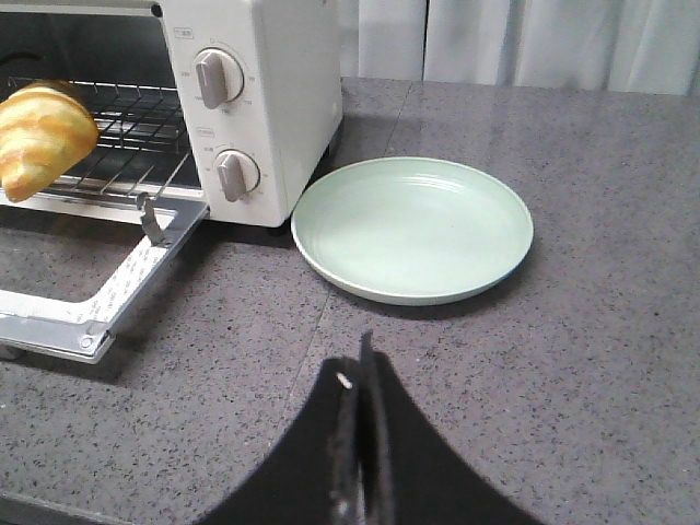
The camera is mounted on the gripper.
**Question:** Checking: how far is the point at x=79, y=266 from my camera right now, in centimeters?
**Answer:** Maybe 45cm.

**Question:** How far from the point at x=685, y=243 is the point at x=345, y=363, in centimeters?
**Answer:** Straight line: 44cm.

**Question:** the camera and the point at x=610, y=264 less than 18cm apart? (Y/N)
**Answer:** N

